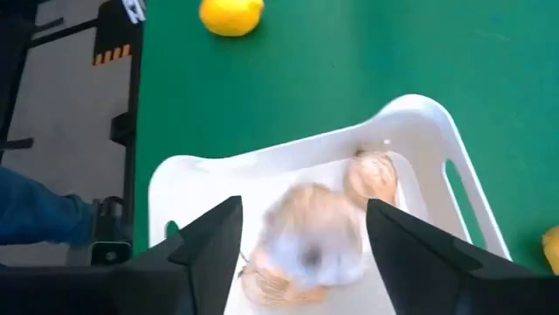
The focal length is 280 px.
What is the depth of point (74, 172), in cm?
146.4
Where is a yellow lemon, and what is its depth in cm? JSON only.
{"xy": [230, 17], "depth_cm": 29.0}
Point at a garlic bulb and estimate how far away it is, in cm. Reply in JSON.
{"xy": [371, 178], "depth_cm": 19.9}
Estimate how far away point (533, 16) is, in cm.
24.6
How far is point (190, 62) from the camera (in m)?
0.33
